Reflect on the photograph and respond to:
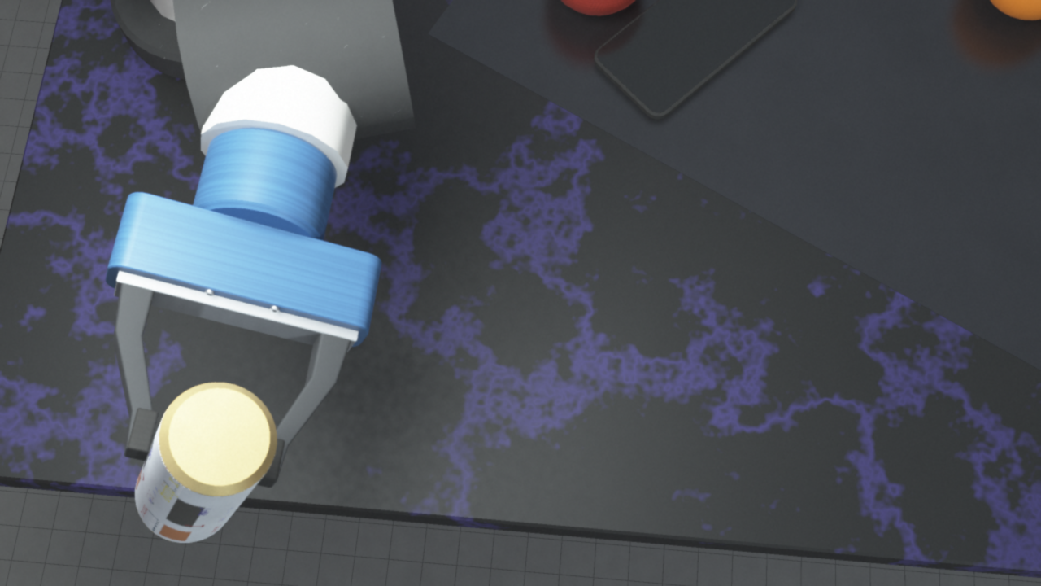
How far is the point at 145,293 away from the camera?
648mm

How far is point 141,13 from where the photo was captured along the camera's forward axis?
964mm

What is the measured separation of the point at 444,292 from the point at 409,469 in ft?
0.428

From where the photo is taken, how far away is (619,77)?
973 millimetres

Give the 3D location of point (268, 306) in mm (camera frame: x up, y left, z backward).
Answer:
(-7, 131, -666)

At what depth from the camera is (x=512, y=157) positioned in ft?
3.149

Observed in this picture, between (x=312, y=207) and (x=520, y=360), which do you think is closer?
(x=312, y=207)

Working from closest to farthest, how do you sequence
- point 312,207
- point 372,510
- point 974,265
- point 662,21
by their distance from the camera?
point 312,207 → point 372,510 → point 974,265 → point 662,21

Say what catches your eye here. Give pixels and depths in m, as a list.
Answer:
- can [204,461]: 0.575 m

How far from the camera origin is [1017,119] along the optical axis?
3.176 ft

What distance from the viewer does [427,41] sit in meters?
0.995

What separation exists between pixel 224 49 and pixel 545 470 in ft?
1.186

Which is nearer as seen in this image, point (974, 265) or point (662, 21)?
point (974, 265)

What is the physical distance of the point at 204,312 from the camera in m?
0.669

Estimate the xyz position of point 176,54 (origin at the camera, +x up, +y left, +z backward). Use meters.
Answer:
(0.177, 0.255, -0.952)

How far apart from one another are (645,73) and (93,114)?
0.420 metres

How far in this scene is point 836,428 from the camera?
0.886 meters

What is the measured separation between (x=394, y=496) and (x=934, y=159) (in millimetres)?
468
